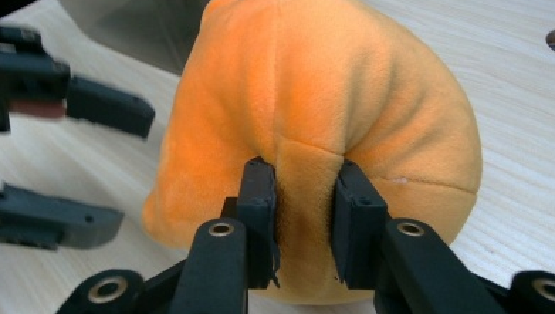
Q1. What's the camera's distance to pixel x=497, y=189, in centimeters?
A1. Maybe 19.0 centimeters.

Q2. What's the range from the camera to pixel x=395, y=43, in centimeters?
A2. I'd estimate 8.9 centimeters.

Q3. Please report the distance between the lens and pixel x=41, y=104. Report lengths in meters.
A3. Maybe 0.143 meters.

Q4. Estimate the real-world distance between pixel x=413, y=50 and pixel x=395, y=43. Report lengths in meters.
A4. My estimate is 0.010 meters.

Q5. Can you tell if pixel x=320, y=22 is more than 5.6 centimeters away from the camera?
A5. yep

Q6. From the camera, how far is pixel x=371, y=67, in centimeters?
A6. That's 8.4 centimeters.

